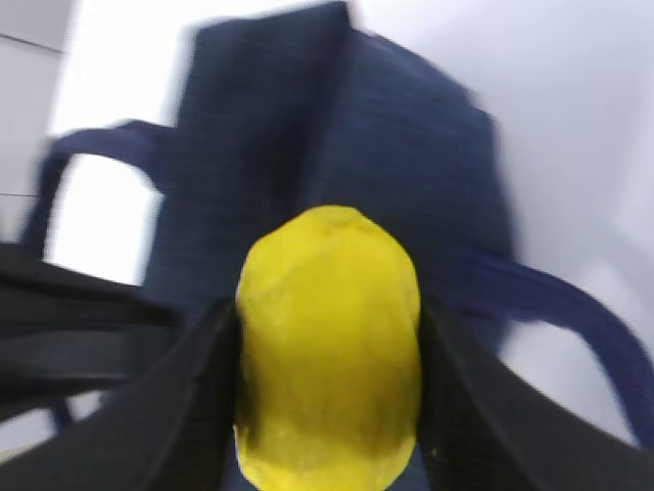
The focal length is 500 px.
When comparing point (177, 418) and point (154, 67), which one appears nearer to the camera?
point (177, 418)

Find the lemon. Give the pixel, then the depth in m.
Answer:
(327, 349), 0.096 m

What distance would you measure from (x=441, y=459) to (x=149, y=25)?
54.5cm

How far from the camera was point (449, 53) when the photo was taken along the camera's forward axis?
30.9 centimetres

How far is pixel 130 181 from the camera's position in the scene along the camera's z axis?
1.787ft

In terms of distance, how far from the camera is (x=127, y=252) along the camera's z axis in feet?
1.780

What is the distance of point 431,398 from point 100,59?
0.610 meters

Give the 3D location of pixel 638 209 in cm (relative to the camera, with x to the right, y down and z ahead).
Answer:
(14.5, -0.8, 23.8)

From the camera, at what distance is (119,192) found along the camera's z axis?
0.557 meters

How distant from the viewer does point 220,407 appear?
92 mm

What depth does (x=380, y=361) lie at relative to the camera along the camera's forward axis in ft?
0.325

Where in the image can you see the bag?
(409, 153)

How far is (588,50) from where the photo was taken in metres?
0.258

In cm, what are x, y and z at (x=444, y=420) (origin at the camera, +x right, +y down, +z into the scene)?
(2.0, 3.4, 8.8)

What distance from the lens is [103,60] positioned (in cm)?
58.3

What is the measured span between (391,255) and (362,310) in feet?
0.050

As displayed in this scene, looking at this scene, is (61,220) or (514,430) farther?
(61,220)

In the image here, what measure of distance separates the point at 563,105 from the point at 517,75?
0.033 metres

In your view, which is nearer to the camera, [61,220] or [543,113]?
[543,113]
